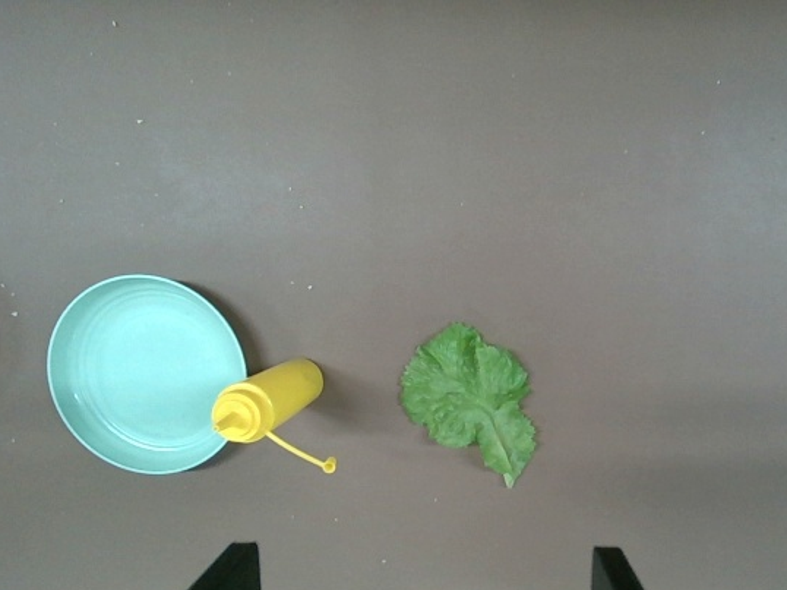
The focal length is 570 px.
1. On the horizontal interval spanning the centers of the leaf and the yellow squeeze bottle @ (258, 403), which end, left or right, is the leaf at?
right
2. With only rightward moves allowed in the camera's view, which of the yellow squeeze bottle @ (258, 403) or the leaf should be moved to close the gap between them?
the yellow squeeze bottle
